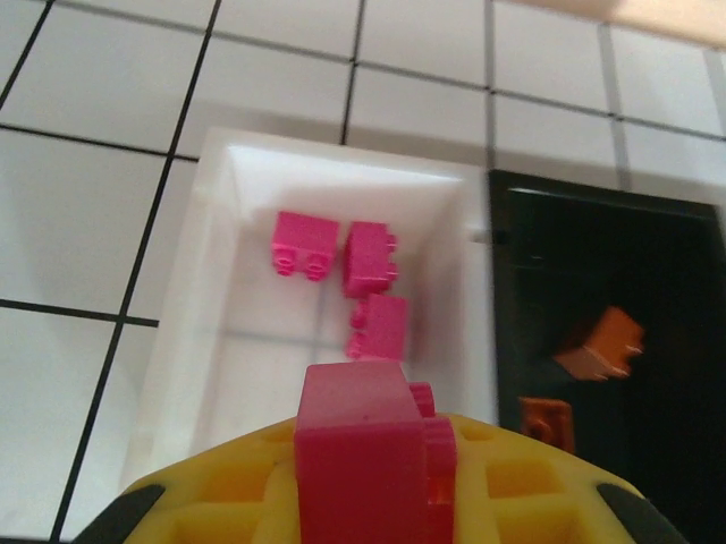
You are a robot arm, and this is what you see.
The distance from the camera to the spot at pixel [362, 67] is 31.1 cm.
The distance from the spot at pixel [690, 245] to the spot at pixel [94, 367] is 29.7 cm.
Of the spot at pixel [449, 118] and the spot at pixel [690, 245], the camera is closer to the spot at pixel [690, 245].
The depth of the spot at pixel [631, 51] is 36.4 cm.
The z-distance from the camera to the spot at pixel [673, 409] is 21.8 cm.
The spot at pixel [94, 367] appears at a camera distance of 21.7 cm.
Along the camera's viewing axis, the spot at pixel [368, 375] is 6.9 cm out.
